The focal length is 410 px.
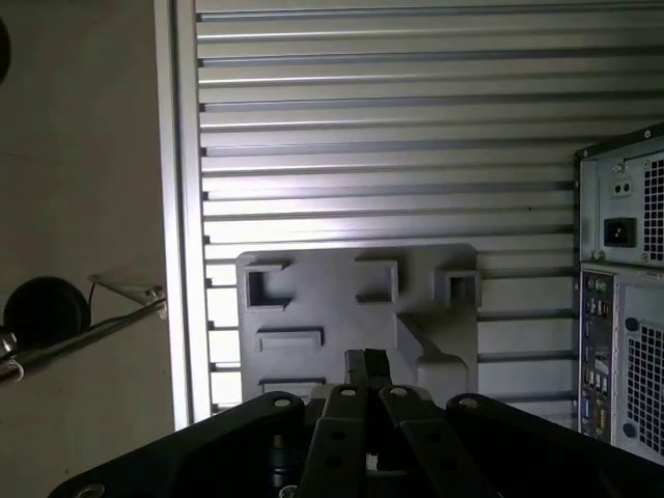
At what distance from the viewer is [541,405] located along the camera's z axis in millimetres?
384

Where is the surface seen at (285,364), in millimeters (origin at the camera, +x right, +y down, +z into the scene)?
(-42, 101, 372)

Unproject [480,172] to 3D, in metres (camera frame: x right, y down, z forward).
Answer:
(0.134, -0.073, 0.370)

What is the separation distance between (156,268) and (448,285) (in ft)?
3.36

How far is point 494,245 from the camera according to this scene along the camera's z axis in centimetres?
37.4

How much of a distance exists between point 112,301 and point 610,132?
3.981ft

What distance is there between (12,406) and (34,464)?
18.2 centimetres

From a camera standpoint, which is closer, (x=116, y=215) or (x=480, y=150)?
(x=480, y=150)

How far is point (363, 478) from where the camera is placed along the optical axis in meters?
0.08

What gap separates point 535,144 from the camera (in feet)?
1.21

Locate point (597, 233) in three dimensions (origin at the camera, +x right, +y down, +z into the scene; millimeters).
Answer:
(234, -17, 360)

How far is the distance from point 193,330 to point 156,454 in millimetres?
307

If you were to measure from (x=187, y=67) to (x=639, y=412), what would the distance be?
46.0cm

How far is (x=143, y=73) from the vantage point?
44.48 inches

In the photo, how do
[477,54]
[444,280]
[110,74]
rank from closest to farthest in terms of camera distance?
[444,280] → [477,54] → [110,74]

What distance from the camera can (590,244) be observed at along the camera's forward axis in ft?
1.20

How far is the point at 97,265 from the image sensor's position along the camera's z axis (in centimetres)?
116.7

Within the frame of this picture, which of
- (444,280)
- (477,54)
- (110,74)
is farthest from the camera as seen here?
(110,74)

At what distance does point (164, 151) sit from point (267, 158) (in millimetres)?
94

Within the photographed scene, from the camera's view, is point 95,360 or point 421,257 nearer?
point 421,257

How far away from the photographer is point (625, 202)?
0.33 m

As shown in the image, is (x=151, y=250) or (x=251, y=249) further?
(x=151, y=250)

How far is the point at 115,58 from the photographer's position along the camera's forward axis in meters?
1.13
